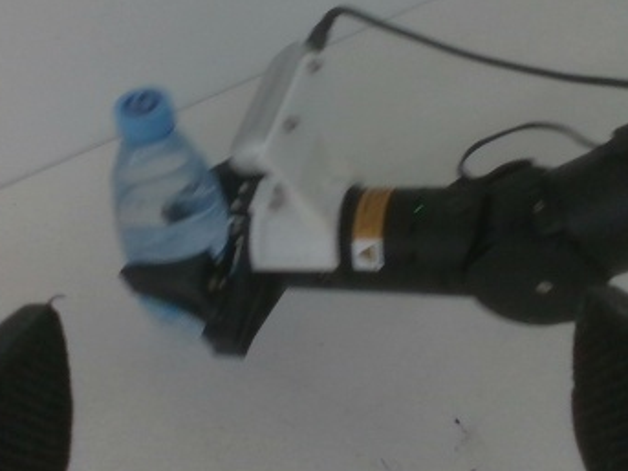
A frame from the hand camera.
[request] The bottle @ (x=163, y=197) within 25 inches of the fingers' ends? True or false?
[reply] true
